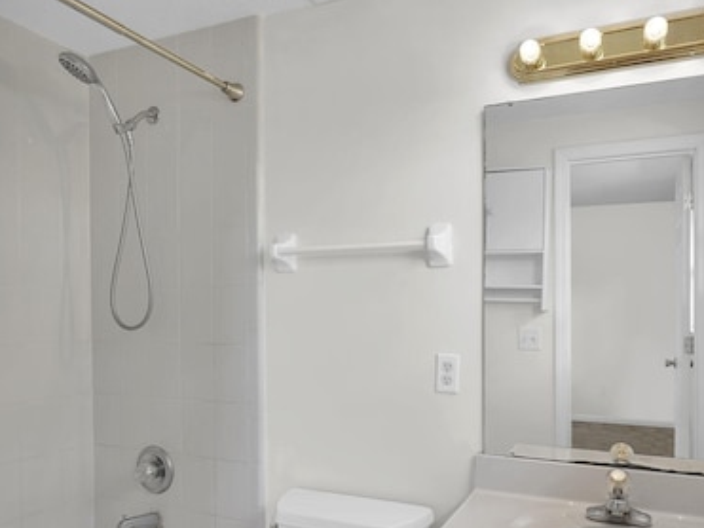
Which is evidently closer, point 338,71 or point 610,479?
point 610,479

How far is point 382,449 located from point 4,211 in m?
1.61

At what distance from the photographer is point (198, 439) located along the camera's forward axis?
2008 mm

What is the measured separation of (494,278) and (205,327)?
109cm

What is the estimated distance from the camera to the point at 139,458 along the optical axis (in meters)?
2.14

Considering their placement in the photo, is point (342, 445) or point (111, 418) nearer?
point (342, 445)

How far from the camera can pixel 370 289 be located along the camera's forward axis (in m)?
1.75

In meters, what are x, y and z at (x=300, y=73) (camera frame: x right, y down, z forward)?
(-0.16, -0.65, 1.94)

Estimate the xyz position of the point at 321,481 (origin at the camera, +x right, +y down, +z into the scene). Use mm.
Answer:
(-99, 752, 1777)

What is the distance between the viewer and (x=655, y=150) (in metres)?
1.40

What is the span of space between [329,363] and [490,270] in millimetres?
635

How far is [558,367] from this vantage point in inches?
58.0

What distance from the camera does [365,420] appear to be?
1.72 metres

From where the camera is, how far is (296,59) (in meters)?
1.95

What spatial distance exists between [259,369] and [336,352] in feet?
1.01

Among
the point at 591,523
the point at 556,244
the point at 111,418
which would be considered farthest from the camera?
the point at 111,418

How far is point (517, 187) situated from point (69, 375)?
1898 mm

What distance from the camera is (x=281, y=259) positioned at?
187cm

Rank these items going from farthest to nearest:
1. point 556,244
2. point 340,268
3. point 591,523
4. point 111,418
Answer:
point 111,418, point 340,268, point 556,244, point 591,523

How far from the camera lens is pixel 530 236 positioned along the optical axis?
153 cm

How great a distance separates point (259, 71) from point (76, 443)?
165cm

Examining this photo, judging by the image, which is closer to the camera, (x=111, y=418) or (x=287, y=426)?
(x=287, y=426)

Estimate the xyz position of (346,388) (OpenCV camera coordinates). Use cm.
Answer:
(-1, 42, 176)
